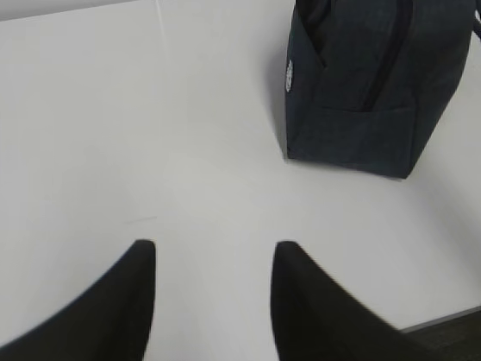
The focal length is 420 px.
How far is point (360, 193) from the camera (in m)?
0.444
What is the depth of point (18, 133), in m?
0.523
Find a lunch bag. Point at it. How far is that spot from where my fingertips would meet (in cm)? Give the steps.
Where the fingertips would meet: pixel (212, 258), depth ≈ 12.0 cm
Lunch bag: pixel (373, 66), depth ≈ 36.3 cm
Forward = object depth − fingertip depth = 36.3 − 12.0 = 24.3 cm
Right of the fingertips ≈ 14.1 cm
Down from the fingertips ≈ -10.0 cm
Straight-line distance = √(forward² + right² + down²) = √(24.3² + 14.1² + (-10.0)²) = 29.8 cm
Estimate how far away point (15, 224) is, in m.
0.436
